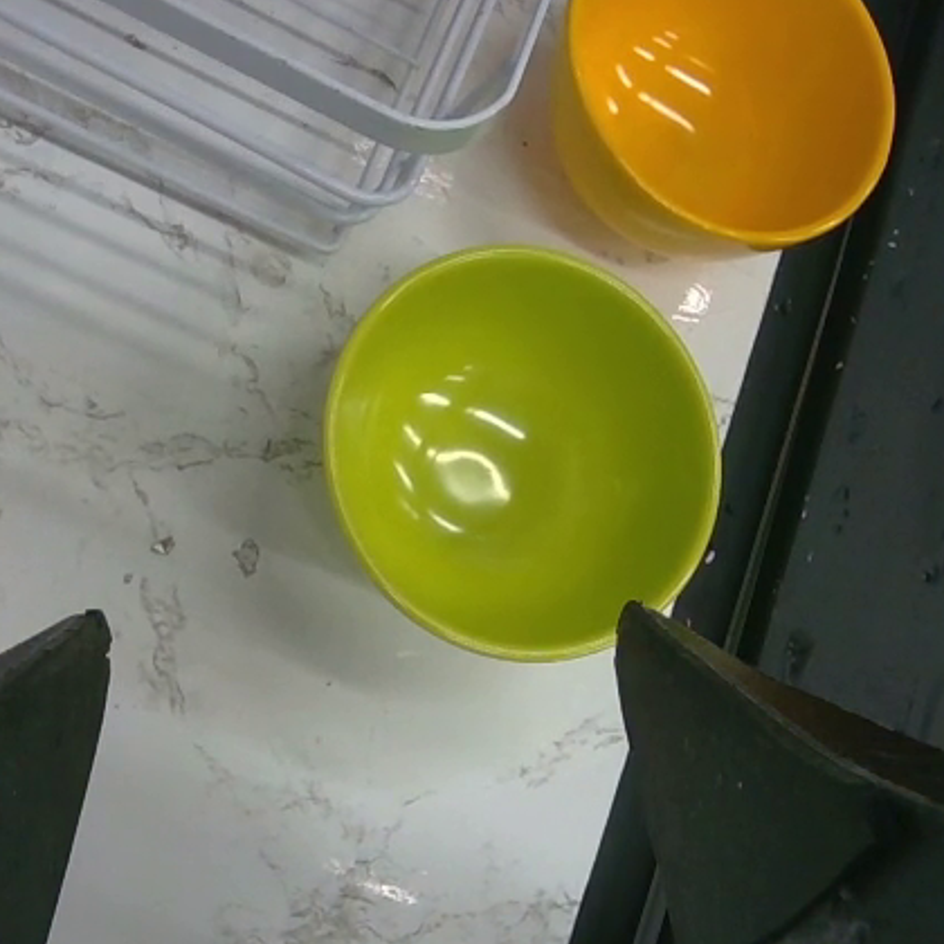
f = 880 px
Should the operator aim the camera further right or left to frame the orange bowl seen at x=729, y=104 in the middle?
right
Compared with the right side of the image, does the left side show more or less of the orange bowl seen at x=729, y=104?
less
